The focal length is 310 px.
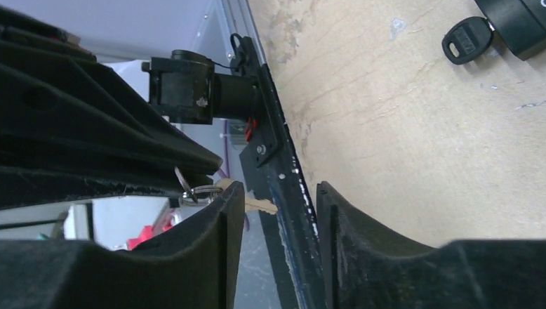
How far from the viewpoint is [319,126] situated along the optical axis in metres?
0.343

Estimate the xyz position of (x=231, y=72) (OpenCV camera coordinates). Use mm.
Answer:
(-69, -135, 507)

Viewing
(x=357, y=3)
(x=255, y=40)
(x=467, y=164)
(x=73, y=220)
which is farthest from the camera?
(x=73, y=220)

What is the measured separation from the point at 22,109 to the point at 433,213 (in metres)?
0.247

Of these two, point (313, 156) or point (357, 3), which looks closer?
point (357, 3)

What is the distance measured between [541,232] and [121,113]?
235 millimetres

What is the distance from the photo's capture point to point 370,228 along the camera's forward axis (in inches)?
3.44

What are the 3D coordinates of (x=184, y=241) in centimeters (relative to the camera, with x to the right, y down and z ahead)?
(-2.2, 2.2, 7.7)

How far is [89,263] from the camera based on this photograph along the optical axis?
3.5 centimetres

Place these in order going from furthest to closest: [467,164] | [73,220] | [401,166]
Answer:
[73,220]
[401,166]
[467,164]

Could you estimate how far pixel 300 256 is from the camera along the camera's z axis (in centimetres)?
36.7

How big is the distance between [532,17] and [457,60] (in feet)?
0.148

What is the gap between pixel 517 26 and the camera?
0.158 meters

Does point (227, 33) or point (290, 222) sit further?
point (227, 33)

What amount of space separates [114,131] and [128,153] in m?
0.010

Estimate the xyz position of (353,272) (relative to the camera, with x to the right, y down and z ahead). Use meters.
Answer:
(0.018, 0.027, 0.068)

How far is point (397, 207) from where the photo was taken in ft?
0.838

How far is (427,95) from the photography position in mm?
231

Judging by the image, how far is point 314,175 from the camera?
1.148ft

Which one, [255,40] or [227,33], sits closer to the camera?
[255,40]

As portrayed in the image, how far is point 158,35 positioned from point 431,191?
641 millimetres

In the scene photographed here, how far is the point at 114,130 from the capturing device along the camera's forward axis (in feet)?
0.381

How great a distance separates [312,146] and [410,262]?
0.312 m
